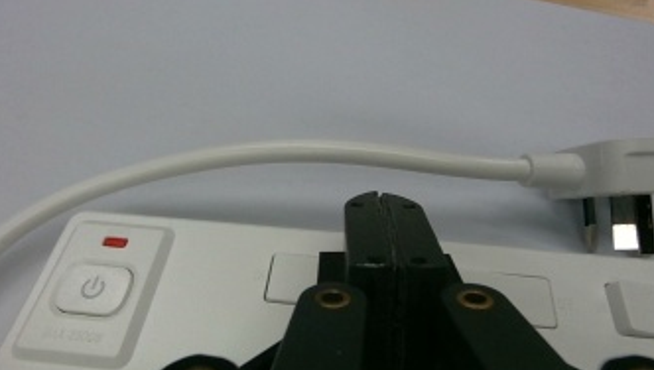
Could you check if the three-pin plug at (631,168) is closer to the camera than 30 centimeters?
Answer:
yes
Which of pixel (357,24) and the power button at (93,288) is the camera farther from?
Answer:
pixel (357,24)
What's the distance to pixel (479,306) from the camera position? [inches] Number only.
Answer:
2.6
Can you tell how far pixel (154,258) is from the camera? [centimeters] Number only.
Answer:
11.6
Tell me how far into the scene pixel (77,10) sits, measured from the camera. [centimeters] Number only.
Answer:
23.6
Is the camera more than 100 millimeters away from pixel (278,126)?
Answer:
yes
